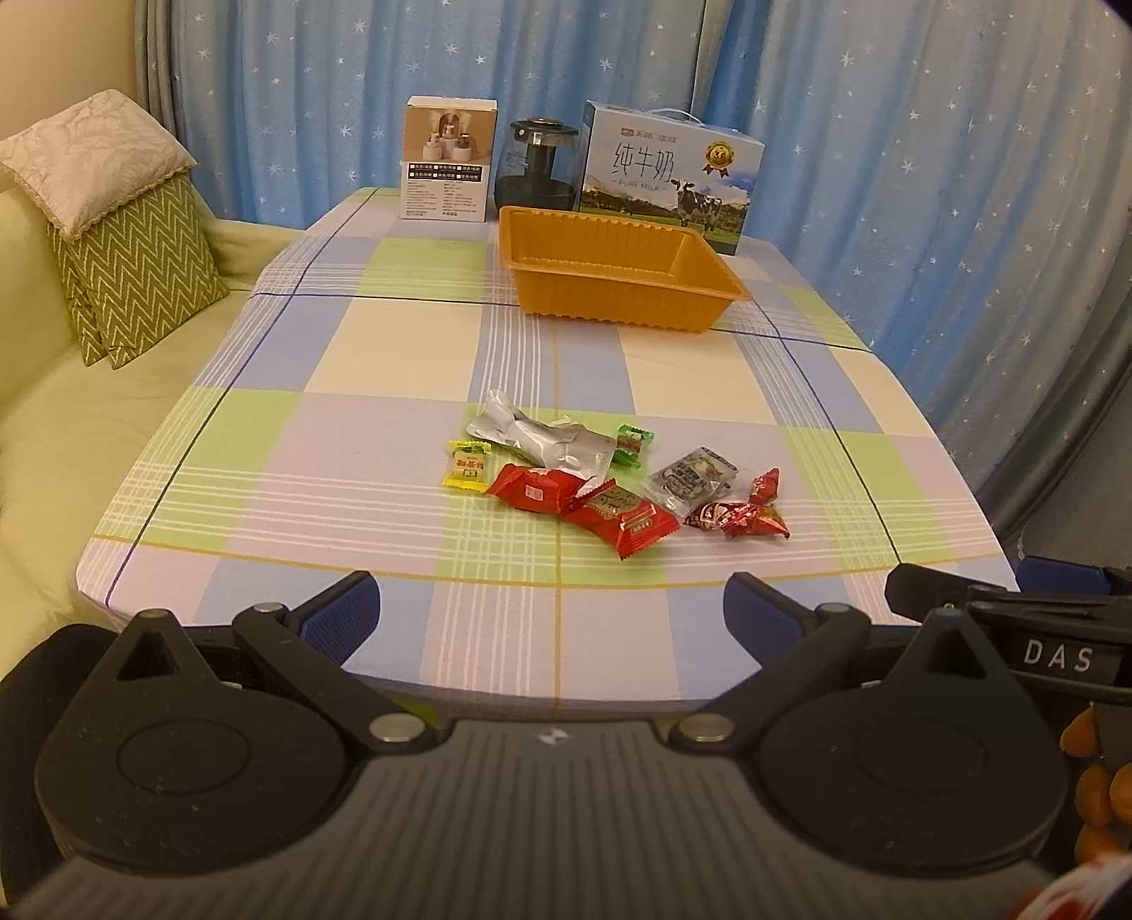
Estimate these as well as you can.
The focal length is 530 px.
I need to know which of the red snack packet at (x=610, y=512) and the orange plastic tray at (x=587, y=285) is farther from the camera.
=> The orange plastic tray is further away.
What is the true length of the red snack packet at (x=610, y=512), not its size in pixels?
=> About 57 millimetres.
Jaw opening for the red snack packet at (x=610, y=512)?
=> roughly 36 millimetres
